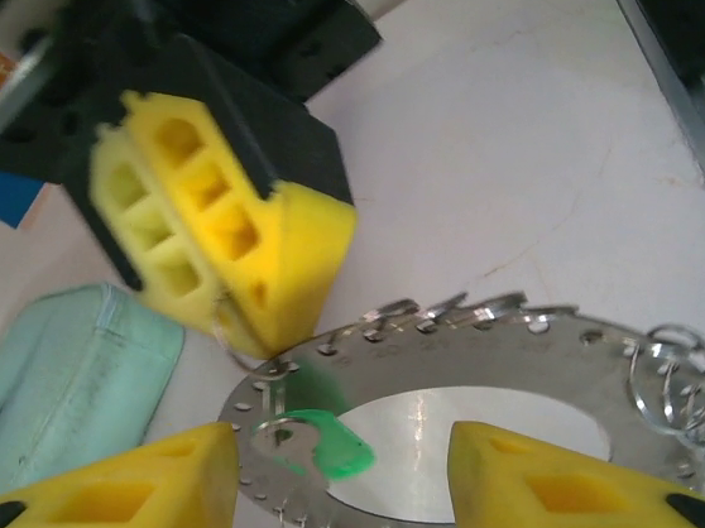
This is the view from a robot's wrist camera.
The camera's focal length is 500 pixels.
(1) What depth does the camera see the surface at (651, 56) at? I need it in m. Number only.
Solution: 0.326
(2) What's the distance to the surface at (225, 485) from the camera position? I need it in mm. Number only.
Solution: 86
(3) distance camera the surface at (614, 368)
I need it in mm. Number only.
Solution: 108
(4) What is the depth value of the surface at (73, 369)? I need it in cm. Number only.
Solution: 40.5
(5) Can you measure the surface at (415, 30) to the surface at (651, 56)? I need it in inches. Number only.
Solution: 10.9
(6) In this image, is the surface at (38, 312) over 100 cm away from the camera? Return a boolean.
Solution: false
